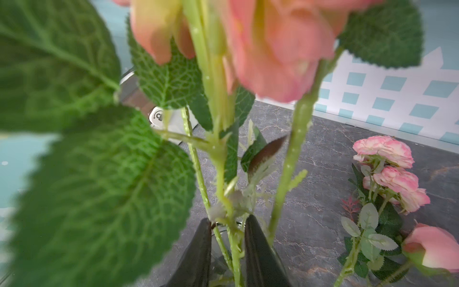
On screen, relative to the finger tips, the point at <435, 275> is lower.
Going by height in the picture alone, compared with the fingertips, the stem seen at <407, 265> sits lower.
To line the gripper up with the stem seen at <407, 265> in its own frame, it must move 17.5 cm down.
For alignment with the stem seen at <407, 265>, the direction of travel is right.
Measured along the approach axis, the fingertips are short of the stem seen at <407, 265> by 7.5 cm.
